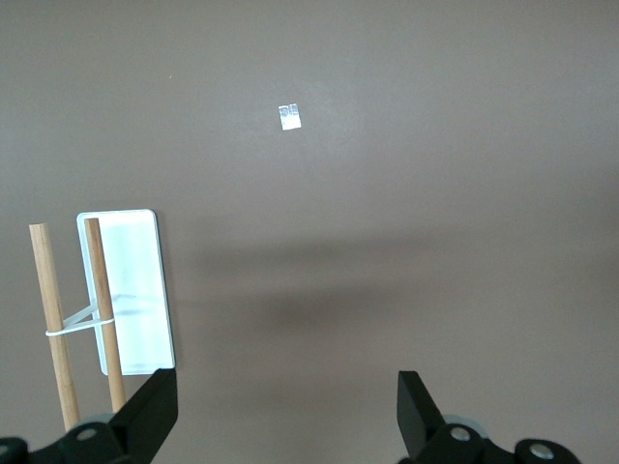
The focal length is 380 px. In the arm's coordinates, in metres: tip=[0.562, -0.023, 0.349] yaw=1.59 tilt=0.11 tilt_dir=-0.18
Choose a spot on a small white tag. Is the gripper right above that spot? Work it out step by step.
Small white tag: pixel (288, 111)
Spot straight below the gripper: (310, 231)
Error right in the picture ≈ -0.025 m
Error up in the picture ≈ 0.158 m
Picture right, in the arm's axes = (cos(yaw), sin(yaw)) = (cos(1.59), sin(1.59)) = (-0.019, 1.000)
Picture up, in the arm's axes = (-sin(yaw), cos(yaw)) = (-1.000, -0.019)
Move = error right × picture right + error up × picture up = -0.025 × (-0.019, 1.000) + 0.158 × (-1.000, -0.019) = (-0.158, -0.028) m
New position = tip + move = (0.562, -0.023) + (-0.158, -0.028) = (0.404, -0.051) m
Distance to move = √((-0.158)² + (-0.028)²) = 0.160 m
Lined up (within 0.02 m)? 0.160 ≥ 0.02, so no
